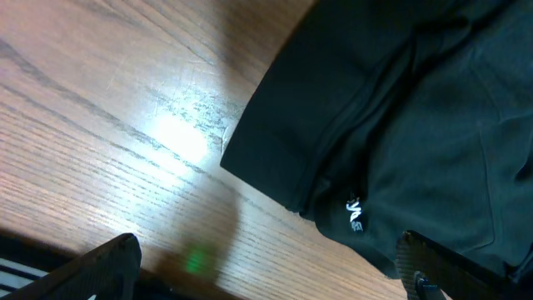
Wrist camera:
- left/right + up/down from the gripper's centerline to the black garment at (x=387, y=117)
No need to be exact. Don't use digits.
- right: eighty-four millimetres, up: ten millimetres
- Looking down the gripper's axis, how far ahead of the tips is the black garment? No need to be exact. Don't use digits.
- one hundred nine millimetres
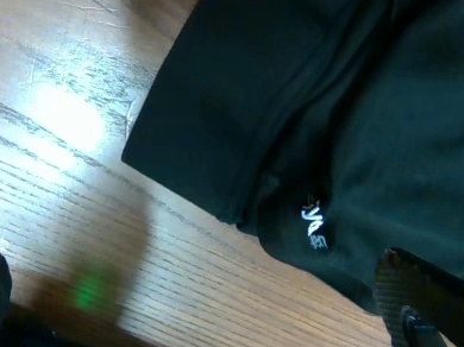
- left/right + up/down from the gripper's centerline to the black garment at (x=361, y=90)
No need to be exact. Don't use digits.
- right: eighty-two millimetres, up: nine millimetres
- Looking down the gripper's axis, how far ahead of the tips is the black garment? No need to be exact. Don't use digits.
- one hundred seven millimetres
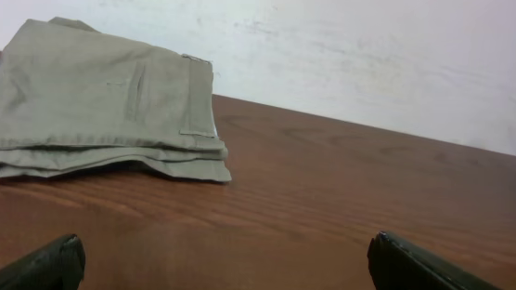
- Looking down the gripper's axis, how far ahead of the tips is the cloth at (x=96, y=100)? No need to be exact. Don't use digits.
- two hundred sixty-eight millimetres
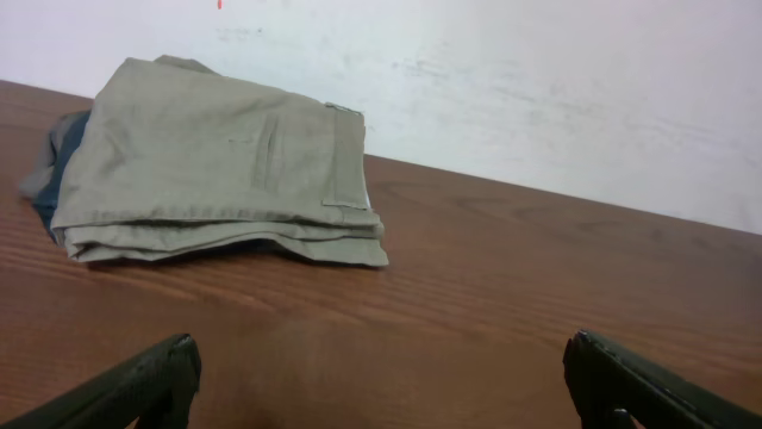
- Looking down the gripper's axis, how far ahead of the tips is the cloth at (x=216, y=162)? No need to be exact. Don't use digits.
- two hundred sixty-eight millimetres
